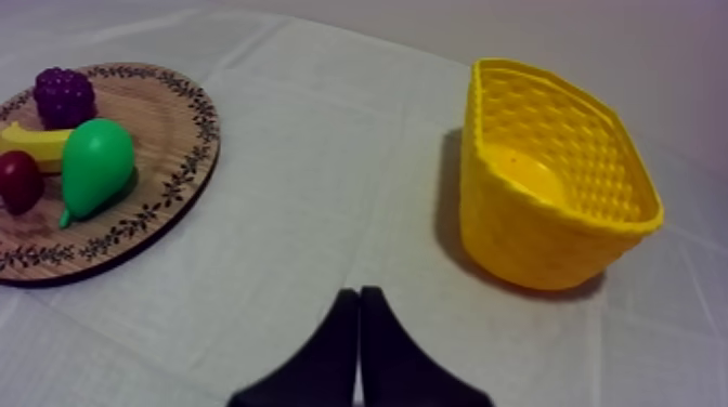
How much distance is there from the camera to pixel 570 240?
27.5cm

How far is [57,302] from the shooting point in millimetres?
232

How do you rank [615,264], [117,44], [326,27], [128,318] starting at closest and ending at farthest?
[128,318] → [615,264] → [117,44] → [326,27]

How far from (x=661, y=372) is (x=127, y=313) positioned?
44.6cm

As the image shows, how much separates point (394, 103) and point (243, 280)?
0.291 m

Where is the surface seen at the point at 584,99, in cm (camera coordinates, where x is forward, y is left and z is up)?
(40.5, -22.5, 11.5)

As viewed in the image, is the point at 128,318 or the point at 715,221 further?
the point at 715,221

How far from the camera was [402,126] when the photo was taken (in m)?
0.461

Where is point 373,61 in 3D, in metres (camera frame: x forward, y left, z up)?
(0.553, 0.004, 0.197)

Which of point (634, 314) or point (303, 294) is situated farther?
point (634, 314)

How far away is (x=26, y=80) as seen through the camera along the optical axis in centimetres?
38.3

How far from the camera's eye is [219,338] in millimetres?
254

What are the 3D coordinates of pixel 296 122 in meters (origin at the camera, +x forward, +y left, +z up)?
(0.423, 0.082, 0.085)

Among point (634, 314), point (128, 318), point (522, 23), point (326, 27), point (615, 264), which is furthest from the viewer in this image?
point (326, 27)

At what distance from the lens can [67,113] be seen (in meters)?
0.323

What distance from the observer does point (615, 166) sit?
1.232ft

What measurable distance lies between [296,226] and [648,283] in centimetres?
36.4

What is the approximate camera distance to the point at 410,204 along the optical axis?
0.380 m

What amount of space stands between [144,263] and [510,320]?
0.286 m

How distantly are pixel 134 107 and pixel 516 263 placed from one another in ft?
1.316

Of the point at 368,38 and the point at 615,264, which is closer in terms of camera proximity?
the point at 615,264

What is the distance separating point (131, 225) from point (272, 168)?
138 mm

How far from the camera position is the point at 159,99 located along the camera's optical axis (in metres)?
0.396
